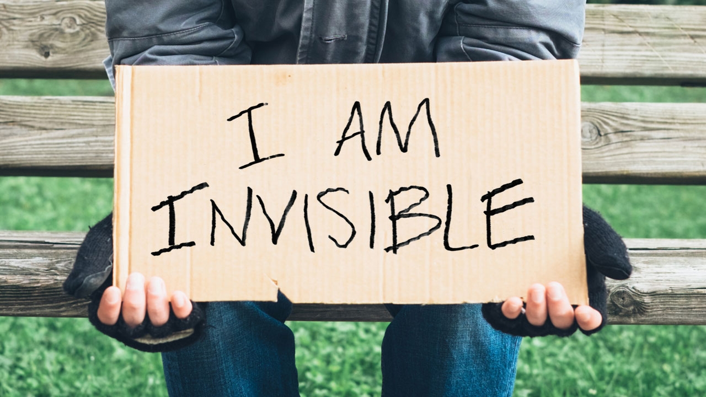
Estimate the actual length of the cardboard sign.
43.0 cm.
